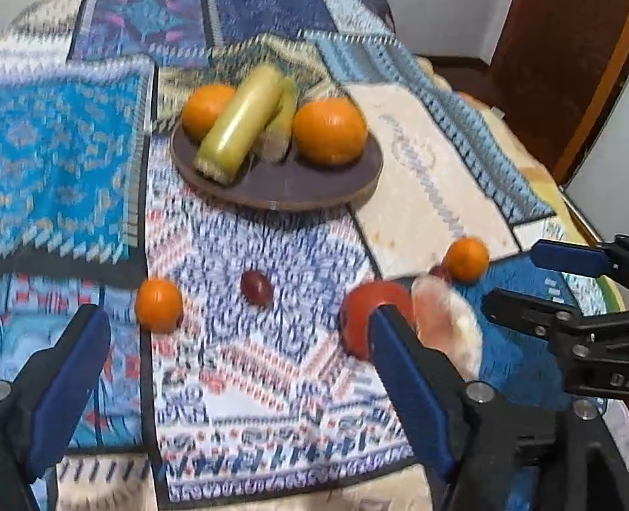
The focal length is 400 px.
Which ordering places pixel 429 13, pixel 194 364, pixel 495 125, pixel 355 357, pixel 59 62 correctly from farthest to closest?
pixel 429 13 > pixel 495 125 > pixel 59 62 > pixel 355 357 > pixel 194 364

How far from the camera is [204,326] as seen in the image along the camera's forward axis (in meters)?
0.251

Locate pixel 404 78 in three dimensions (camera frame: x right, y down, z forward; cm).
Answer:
(14.5, -25.9, 55.7)

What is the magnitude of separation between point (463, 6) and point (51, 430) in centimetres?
232.9

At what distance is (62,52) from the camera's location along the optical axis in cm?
39.7

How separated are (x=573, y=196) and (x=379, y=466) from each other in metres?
1.488

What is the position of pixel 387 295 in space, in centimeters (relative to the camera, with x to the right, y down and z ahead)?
(4.6, 2.5, 25.1)

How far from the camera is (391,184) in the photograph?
377 mm

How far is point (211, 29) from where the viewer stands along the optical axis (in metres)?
0.528

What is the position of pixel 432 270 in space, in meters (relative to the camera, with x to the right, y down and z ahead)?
(0.096, 0.014, 0.317)

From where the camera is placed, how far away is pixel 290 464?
0.641 ft

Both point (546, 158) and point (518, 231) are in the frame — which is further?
point (546, 158)

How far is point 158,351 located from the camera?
0.758 ft

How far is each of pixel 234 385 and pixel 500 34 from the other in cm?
244.2

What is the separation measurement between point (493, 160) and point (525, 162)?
6.6cm

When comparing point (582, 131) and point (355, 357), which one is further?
point (582, 131)

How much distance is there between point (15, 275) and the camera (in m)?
0.216

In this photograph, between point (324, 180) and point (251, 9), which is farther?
point (251, 9)

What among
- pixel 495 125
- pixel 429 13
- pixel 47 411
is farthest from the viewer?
pixel 429 13

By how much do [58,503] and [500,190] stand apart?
478 millimetres

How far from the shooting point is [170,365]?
226 mm

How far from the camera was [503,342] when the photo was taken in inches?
11.47

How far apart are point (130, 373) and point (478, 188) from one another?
0.372 meters
